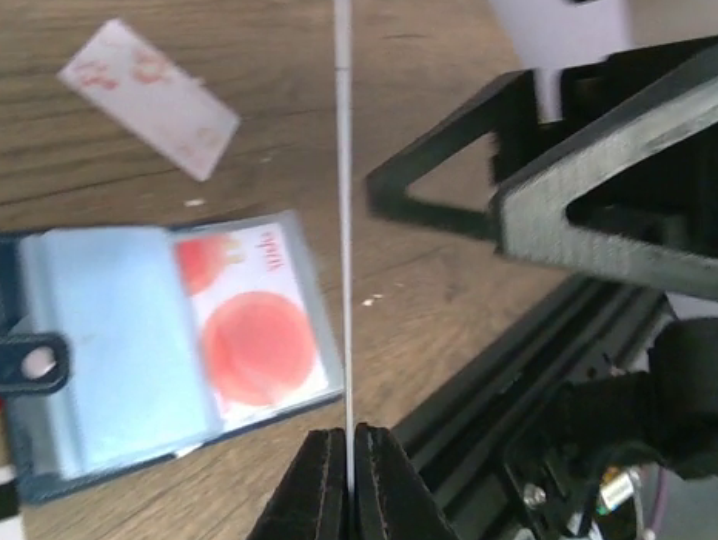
Q: Could you tell me how far apart point (678,84) and point (498,148) really are?
[A] 25.3 centimetres [B] 14.8 centimetres [C] 43.5 centimetres [D] 8.6 centimetres
A: D
Q: What's the z-distance of point (379,496) from the camera?
[A] 7.0 centimetres [B] 4.8 centimetres
A: A
Q: depth of point (276,534)
[A] 3.9 centimetres [B] 6.2 centimetres [C] 2.5 centimetres
A: B
Q: What distance separates point (390,363) from the camera?
[A] 56.5 centimetres [B] 36.5 centimetres [C] 15.2 centimetres [D] 23.6 centimetres
A: B
Q: Of point (678,84) and point (159,283), which is a longer way from the camera?
[A] point (159,283) [B] point (678,84)
A: A
Q: Find the distance between point (498,148) and the camera.
[A] 21.5 centimetres [B] 11.9 centimetres
A: A
Q: depth of point (208,164)
[A] 32.1 centimetres [B] 16.4 centimetres
A: A
Q: Taking depth into account, what's the distance between point (379,496) and point (276,534)?
A: 1.3 centimetres
